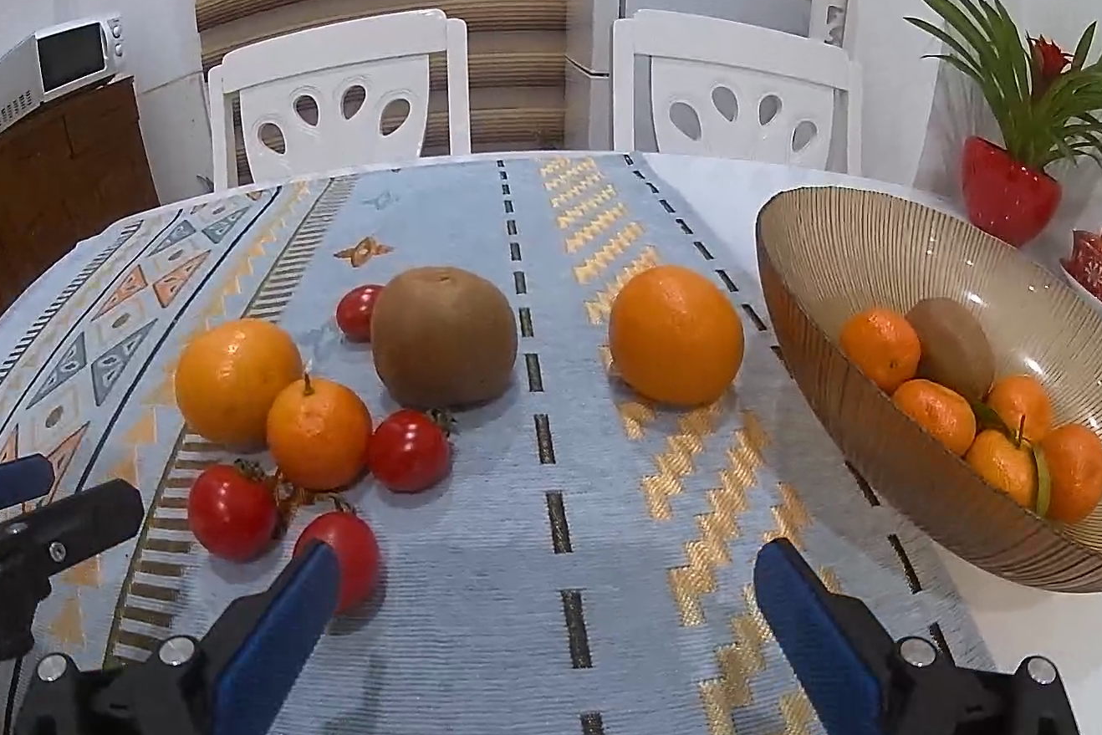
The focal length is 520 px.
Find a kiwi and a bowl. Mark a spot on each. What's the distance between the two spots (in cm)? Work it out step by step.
Kiwi: at (442, 328), depth ~ 18.3 cm
Bowl: at (837, 252), depth ~ 24.7 cm
Offset in the image plane ~ 20.7 cm
Depth offset = 24.7 - 18.3 = 6.4 cm
Total distance = sqrt(offset in the image plane**2 + depth offset**2) = sqrt(20.7**2 + 6.4**2) = 21.7 cm
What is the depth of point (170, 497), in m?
0.174
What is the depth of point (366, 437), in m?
0.175
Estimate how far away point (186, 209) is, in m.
0.439
